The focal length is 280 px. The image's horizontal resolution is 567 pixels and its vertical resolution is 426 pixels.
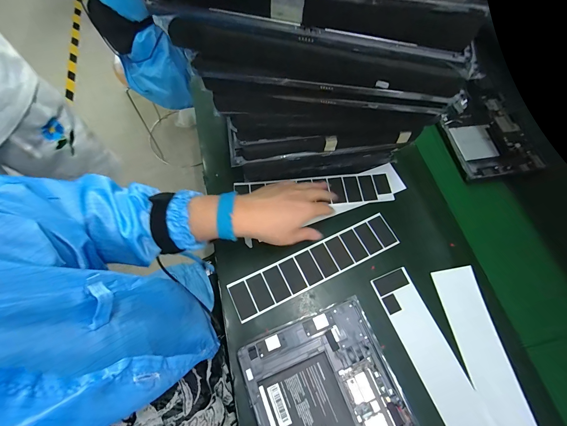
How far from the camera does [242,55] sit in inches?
9.18

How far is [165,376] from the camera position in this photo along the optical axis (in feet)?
0.771

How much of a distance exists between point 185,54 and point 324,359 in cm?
36.5

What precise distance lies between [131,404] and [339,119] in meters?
0.321

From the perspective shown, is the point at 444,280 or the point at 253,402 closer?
the point at 253,402

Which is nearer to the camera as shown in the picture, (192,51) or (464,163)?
(192,51)

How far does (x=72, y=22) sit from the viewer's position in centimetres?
171.9

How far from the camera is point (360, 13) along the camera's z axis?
20.4 cm

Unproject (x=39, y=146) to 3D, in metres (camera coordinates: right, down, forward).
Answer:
(-0.459, -0.126, 0.519)

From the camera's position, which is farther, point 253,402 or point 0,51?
point 0,51

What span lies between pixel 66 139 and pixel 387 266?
66.9cm

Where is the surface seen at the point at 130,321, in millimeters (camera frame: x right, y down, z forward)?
(-136, 97, 245)

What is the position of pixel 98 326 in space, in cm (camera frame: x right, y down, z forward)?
(-14.4, 8.9, 21.6)

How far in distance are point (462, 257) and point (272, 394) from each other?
335 mm

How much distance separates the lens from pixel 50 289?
0.185 m

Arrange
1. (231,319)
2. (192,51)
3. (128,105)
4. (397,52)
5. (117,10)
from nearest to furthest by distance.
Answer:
(397,52) < (192,51) < (231,319) < (117,10) < (128,105)

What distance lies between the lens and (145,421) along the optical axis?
0.712 ft

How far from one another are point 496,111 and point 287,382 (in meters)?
0.621

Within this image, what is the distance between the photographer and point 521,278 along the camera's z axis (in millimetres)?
483

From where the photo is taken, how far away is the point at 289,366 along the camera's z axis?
0.344m

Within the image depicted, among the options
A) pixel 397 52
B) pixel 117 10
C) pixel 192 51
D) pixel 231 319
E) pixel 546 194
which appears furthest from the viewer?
pixel 117 10

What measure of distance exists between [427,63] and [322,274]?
0.962ft

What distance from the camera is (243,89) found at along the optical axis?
0.897 ft
